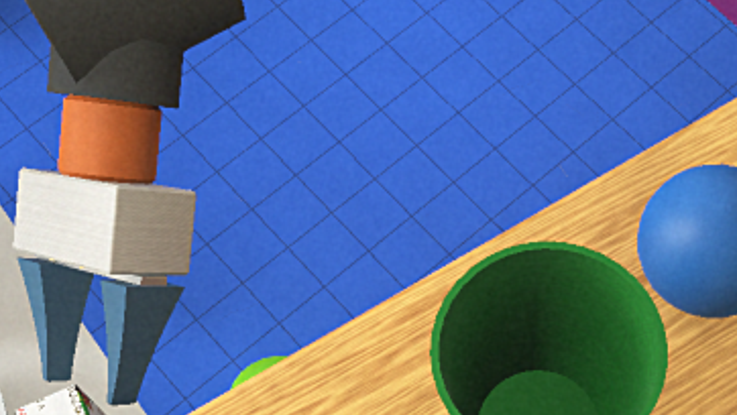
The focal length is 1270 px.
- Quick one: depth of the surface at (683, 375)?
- Close to 546 mm.
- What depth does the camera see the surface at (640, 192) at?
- Approximately 586 mm.
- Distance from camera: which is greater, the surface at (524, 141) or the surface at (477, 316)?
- The farther one is the surface at (524, 141).
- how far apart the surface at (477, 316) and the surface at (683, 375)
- They're about 119 mm apart.
